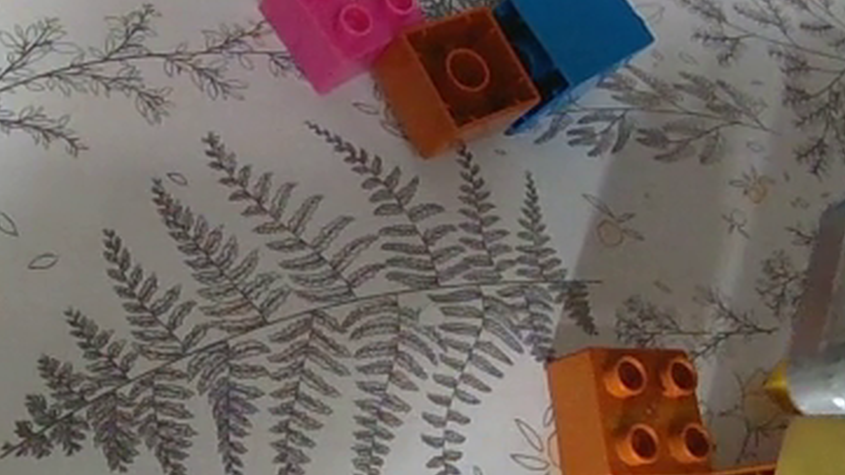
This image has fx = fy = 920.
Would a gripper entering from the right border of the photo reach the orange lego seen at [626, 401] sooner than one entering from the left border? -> yes
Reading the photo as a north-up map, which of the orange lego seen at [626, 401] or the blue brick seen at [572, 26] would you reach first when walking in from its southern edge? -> the orange lego
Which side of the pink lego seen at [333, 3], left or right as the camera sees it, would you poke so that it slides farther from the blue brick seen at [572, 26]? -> right
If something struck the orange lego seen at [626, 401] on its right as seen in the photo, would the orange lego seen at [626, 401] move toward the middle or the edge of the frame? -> the middle
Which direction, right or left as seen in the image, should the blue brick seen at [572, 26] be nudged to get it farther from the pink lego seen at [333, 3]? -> right
